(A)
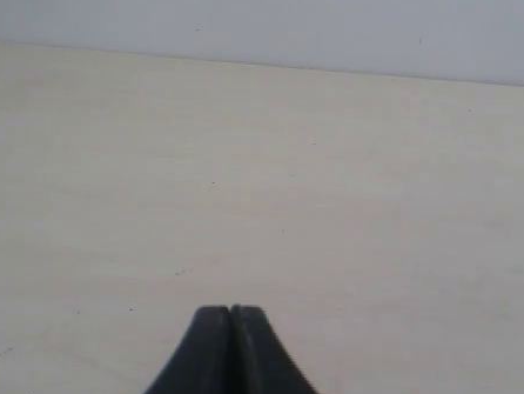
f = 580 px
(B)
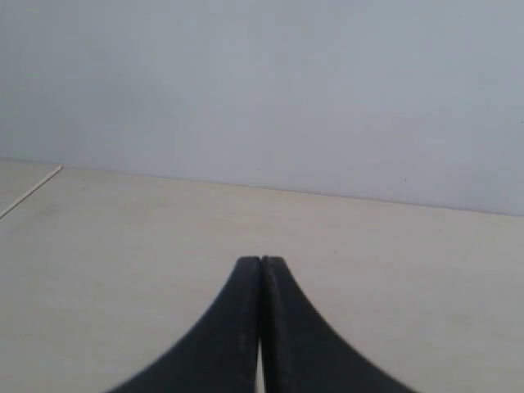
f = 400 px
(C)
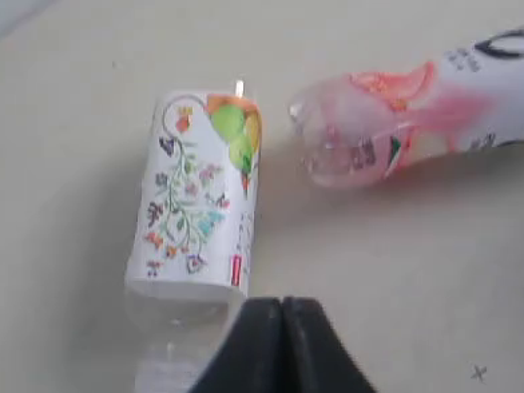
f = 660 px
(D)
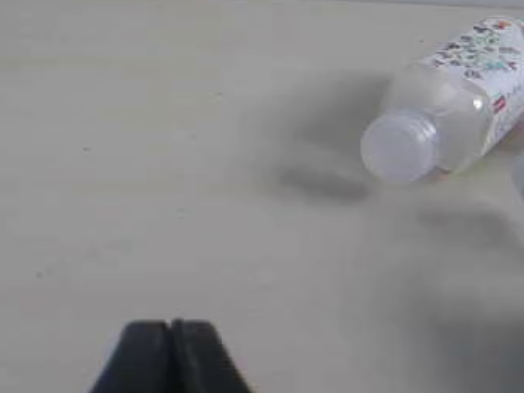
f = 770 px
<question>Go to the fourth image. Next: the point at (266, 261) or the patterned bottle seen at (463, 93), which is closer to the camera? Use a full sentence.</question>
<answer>Of the point at (266, 261) and the patterned bottle seen at (463, 93), nearest the camera position is the point at (266, 261).</answer>
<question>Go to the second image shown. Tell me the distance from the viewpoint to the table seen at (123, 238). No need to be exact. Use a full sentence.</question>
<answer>The picture puts the table seen at (123, 238) at a depth of 541 mm.</answer>
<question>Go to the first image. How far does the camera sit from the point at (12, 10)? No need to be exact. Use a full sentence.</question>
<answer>The distance from the camera to the point at (12, 10) comes out to 611 mm.</answer>
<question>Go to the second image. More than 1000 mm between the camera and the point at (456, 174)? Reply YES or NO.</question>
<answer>NO.</answer>
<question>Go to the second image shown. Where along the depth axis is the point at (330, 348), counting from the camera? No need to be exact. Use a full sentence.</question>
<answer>The point at (330, 348) has a depth from the camera of 72 mm.</answer>
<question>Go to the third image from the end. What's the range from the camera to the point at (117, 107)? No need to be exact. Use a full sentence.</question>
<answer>The distance from the camera to the point at (117, 107) is 647 mm.</answer>
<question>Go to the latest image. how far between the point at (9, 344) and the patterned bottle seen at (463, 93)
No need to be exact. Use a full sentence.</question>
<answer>The patterned bottle seen at (463, 93) lies at a distance from the point at (9, 344) of about 288 mm.</answer>
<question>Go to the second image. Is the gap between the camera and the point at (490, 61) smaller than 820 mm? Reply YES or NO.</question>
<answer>YES.</answer>
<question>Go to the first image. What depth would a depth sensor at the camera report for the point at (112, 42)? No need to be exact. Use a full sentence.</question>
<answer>Seen from the camera, the point at (112, 42) lies at a depth of 641 mm.</answer>
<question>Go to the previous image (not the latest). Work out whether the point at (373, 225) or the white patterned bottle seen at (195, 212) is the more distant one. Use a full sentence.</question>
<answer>Measured from the camera, the farther of the point at (373, 225) and the white patterned bottle seen at (195, 212) is the point at (373, 225).</answer>
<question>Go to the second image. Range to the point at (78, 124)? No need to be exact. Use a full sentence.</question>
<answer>From the lens, the point at (78, 124) is about 666 mm away.</answer>
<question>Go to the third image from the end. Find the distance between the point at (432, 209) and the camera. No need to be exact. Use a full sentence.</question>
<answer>The range from the camera to the point at (432, 209) is 683 mm.</answer>
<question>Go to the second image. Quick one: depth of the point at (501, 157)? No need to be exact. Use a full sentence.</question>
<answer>Along the camera's viewing axis, the point at (501, 157) is 666 mm out.</answer>
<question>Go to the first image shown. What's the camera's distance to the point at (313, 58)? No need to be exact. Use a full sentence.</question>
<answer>The estimated depth of the point at (313, 58) from the camera is 670 mm.</answer>
